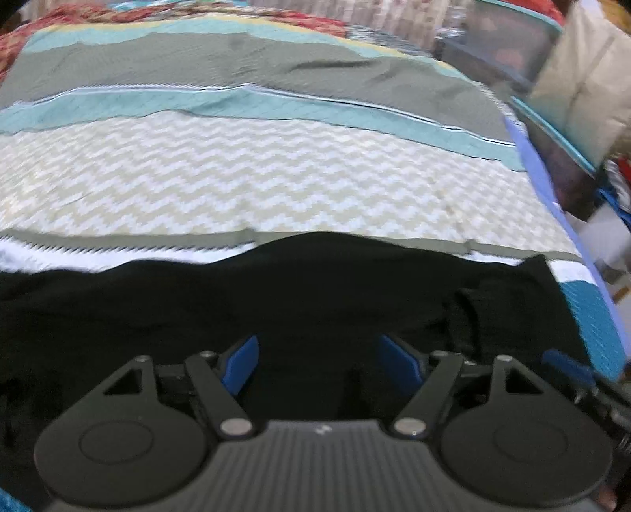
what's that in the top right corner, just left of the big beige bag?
it looks like a stack of see-through plastic storage bins with teal rims.
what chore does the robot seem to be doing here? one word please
folding
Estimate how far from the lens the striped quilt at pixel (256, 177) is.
30.9 centimeters
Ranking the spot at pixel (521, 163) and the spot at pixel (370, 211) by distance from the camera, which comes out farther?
the spot at pixel (521, 163)
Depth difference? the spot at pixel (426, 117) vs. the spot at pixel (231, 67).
9.4 centimeters
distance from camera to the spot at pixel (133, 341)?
15.2 centimeters
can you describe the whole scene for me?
a dark gripper with blue-tipped fingers is in front of a bed with a black piece of clothing spread out on it. the bedding has gray, teal and white bands with a zigzag pattern in the middle. storage bins and a beige bag are piled up beside the bed on the right.
